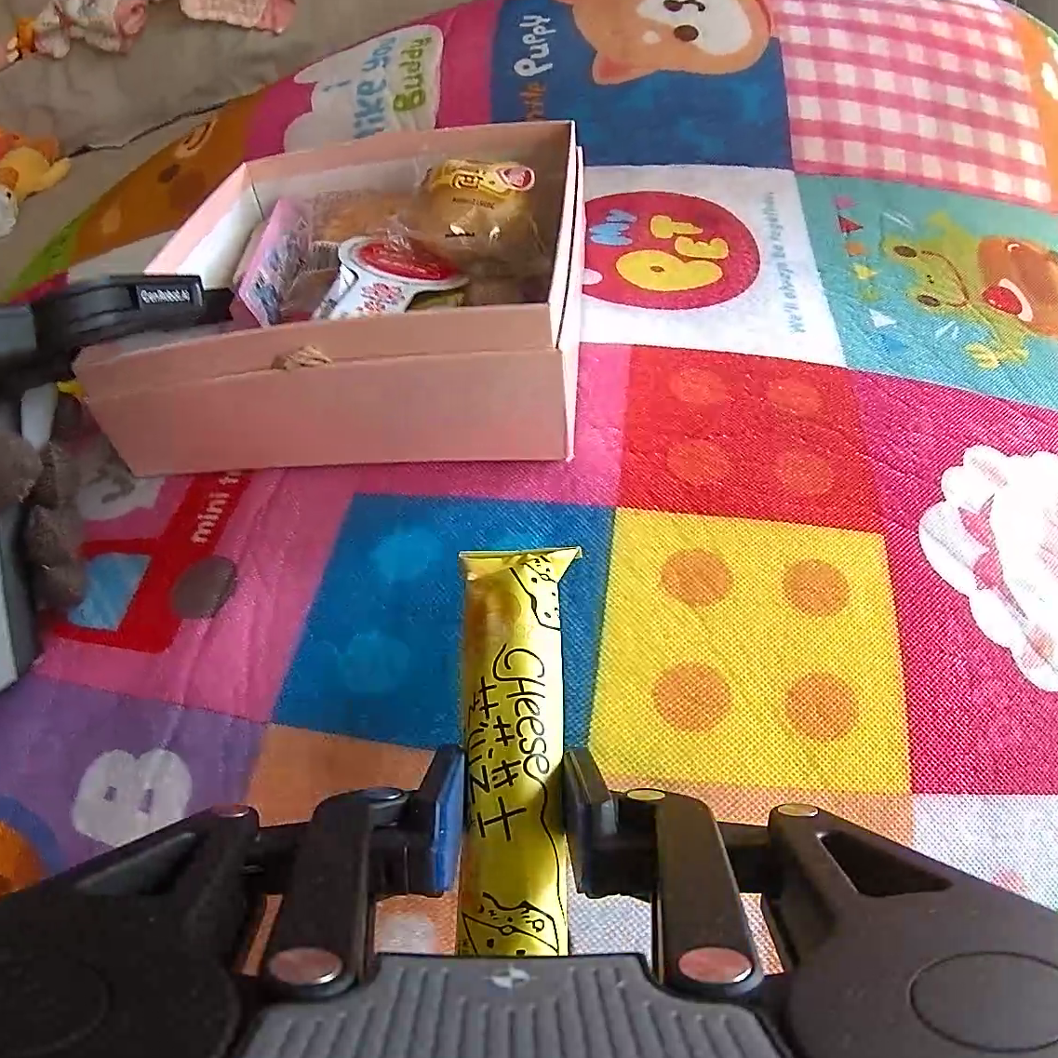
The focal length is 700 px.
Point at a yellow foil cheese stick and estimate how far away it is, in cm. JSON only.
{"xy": [514, 849], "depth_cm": 11.7}
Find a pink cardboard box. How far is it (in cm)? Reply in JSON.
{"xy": [478, 382], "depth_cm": 22.7}
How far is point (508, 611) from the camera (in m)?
0.138
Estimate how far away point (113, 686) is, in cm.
22.3
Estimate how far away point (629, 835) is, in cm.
9.5
